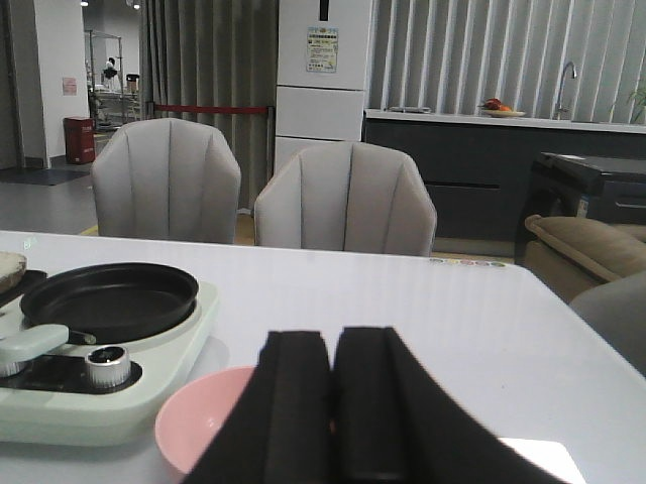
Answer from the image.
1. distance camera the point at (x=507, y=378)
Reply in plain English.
Somewhere near 53.8cm.
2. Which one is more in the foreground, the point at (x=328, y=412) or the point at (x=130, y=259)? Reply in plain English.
It looks like the point at (x=328, y=412) is nearer.
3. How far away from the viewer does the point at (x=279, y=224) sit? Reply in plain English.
About 131.4cm.
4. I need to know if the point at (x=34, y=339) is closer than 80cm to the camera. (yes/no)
yes
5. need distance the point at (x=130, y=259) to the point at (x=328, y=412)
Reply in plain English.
My estimate is 80.1cm.
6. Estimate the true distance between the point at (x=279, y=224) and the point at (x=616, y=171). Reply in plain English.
Close to 115.5cm.
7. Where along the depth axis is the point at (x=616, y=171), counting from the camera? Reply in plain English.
165.8cm, roughly.
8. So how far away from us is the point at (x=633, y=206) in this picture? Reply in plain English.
Close to 164.0cm.
